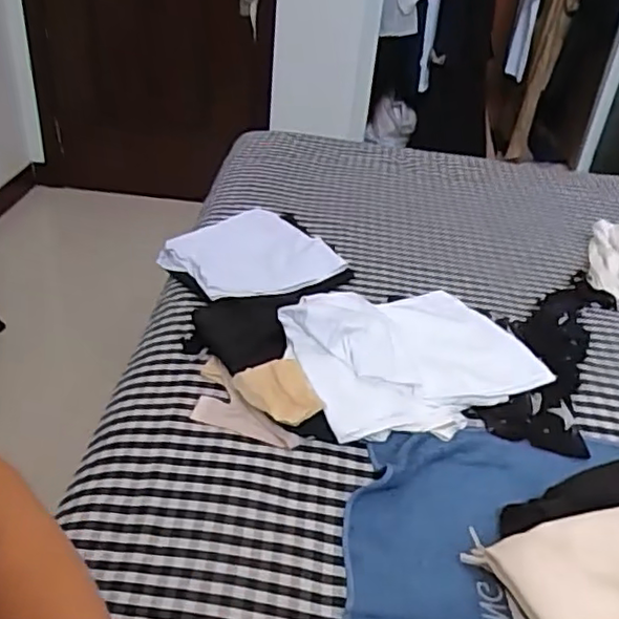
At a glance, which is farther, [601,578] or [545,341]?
[545,341]

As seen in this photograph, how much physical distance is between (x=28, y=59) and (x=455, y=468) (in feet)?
7.874

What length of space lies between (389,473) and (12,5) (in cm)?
233.9

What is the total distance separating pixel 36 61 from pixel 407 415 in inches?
92.21

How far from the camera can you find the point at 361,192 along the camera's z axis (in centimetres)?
160.2

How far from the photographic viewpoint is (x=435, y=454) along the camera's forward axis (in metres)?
0.841

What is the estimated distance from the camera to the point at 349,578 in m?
0.685

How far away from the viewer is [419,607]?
0.668m

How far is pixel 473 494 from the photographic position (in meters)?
0.805

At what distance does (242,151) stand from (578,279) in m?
0.839

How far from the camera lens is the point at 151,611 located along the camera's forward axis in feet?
2.034

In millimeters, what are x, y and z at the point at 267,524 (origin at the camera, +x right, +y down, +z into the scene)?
(-47, 239, 728)

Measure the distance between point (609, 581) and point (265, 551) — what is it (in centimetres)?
34.1

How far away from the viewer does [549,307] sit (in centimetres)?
115.0

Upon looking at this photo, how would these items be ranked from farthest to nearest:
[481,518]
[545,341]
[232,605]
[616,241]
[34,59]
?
[34,59] → [616,241] → [545,341] → [481,518] → [232,605]

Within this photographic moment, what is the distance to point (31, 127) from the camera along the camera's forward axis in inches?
101.61

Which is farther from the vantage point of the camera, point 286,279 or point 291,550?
point 286,279

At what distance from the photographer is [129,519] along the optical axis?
0.712 meters

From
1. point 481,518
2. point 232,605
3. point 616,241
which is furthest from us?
point 616,241

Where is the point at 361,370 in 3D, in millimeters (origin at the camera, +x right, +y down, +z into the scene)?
(69, 82, 886)

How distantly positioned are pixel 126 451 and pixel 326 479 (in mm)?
248

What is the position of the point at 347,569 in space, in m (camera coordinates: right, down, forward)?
(0.041, 0.276, 0.696)
